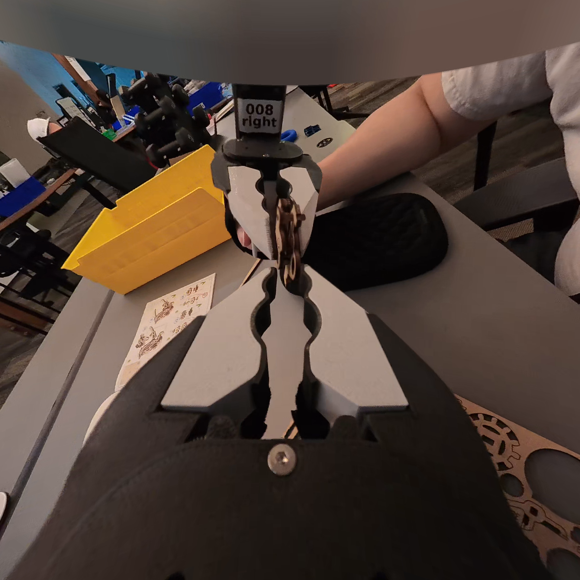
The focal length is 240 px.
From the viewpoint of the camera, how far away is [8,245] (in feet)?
5.863

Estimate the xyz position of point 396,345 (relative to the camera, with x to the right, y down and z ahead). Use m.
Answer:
(0.036, 0.019, 0.082)

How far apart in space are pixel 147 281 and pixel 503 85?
562 millimetres

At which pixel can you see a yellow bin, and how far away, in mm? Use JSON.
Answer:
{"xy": [150, 232], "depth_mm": 386}

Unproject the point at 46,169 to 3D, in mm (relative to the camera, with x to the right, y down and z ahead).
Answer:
(-2202, -1094, 2205)

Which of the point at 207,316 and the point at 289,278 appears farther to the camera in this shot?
the point at 289,278

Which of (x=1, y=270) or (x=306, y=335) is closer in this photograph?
(x=306, y=335)

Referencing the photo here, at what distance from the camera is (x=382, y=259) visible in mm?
244

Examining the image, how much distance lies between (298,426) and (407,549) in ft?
0.577

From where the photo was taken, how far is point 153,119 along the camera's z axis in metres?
0.842

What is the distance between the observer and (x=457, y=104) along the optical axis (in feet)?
0.916

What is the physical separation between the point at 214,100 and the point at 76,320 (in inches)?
62.65

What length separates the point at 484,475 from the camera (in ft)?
0.167

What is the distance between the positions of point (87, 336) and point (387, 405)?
550 mm

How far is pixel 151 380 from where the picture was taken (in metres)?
0.071

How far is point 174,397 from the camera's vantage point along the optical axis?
66mm

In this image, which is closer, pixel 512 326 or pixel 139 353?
pixel 512 326

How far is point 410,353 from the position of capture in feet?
0.257
